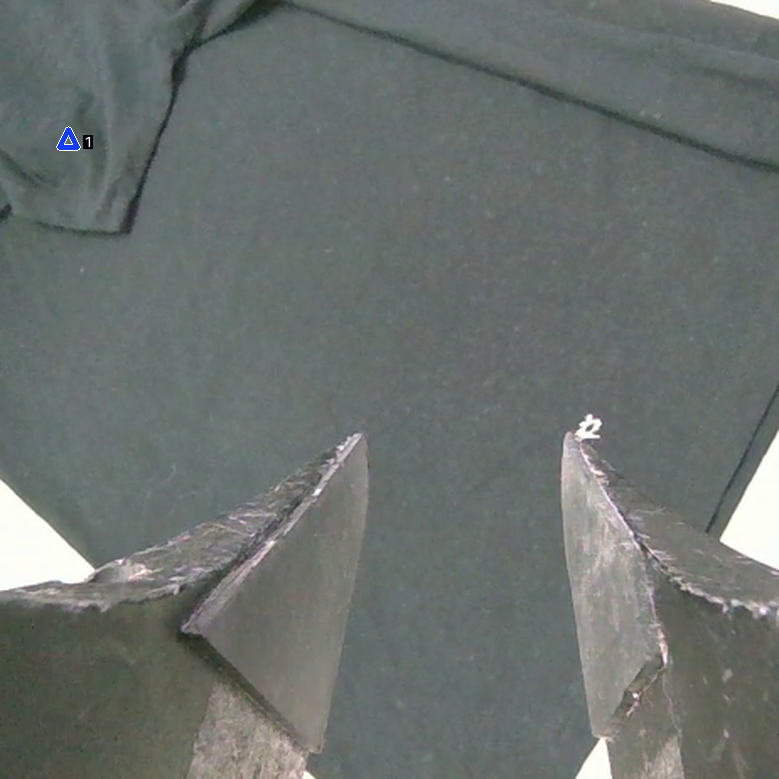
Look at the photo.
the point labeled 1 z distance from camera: 42.2 cm.
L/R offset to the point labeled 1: 26.6 cm to the left.
